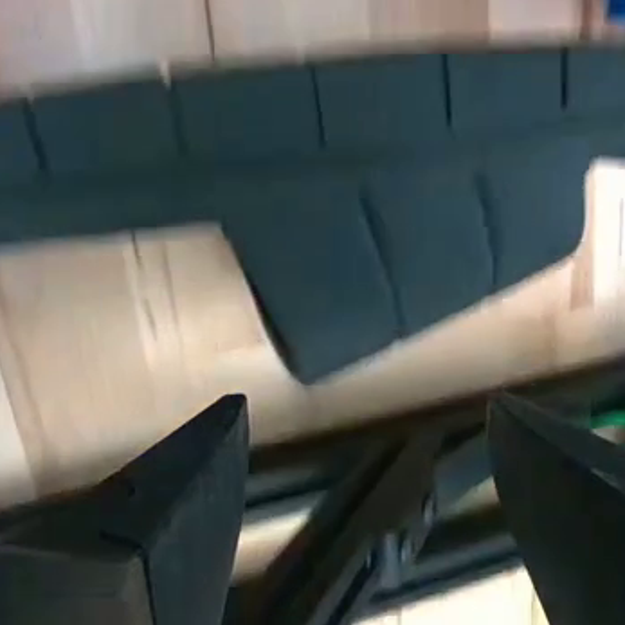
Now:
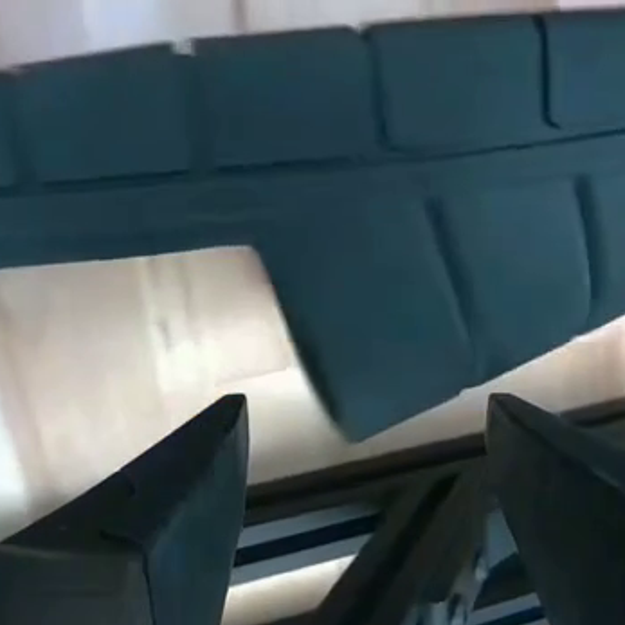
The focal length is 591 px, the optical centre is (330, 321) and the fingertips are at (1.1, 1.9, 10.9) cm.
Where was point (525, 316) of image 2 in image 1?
[441, 279]
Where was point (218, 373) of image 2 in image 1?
[198, 346]
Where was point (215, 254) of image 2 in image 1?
[193, 245]
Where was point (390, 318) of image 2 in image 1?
[332, 282]
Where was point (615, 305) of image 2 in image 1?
[513, 271]
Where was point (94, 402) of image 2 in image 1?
[87, 378]
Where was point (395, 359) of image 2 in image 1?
[338, 315]
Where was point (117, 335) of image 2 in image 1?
[107, 317]
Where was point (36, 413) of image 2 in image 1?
[36, 389]
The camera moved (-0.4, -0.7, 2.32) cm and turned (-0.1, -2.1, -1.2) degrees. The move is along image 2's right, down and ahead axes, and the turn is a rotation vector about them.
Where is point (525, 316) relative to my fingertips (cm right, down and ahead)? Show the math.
Match in image 1: (441, 279)
Lens distortion: small
Without the rotation = (441, 279) rotated by (0.1, 2.1, 1.2) degrees = (464, 280)
Disparity in x = 464 - 525 = -61 px
Pixels from centre = 464 - 330 = 134 px
Depth = (focal length · move right - pixels from centre · move ahead) / disparity = (591 · (-0.4) - 134 · 2.32) / (-61) = (-236.4 - 310.88) / (-61) = -547.28 / (-61) = 9.0 cm
Right of the camera = (x - centre x) · depth / focal length = (525 - 330) · 9.0 / 591 = 3.0 cm
Down from the camera = (y - centre y) · depth / focal length = (316 - 321) · 9.0 / 591 = -0.1 cm
Offset = (right, down, depth) - fingertips = (3.0, -0.1, 9.0) - (1.1, 1.9, 10.9) = (1.9, -2.0, -1.9) cm
Between the fingers? no
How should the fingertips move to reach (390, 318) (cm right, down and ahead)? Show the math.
Match in image 1: (332, 282)
Lens distortion: small
Without the rotation = (332, 282) rotated by (0.1, 2.1, 1.2) degrees = (355, 281)
Disparity in y = 281 - 318 = -37 px
Pixels from centre = 281 - 321 = -40 px
Depth = (focal length · move down - pixels from centre · move ahead) / disparity = (591 · (-0.7) - (-40) · 2.32) / (-37) = (-413.7 - (-92.8)) / (-37) = -320.9 / (-37) = 8.7 cm
Right of the camera = (x - centre x) · depth / focal length = (390 - 330) · 8.7 / 591 = 0.9 cm
Down from the camera = (y - centre y) · depth / focal length = (318 - 321) · 8.7 / 591 = 0.0 cm
Offset = (right, down, depth) - fingertips = (0.9, 0.0, 8.7) - (1.1, 1.9, 10.9) = (-0.2, -1.9, -2.2) cm
Between the fingers? no
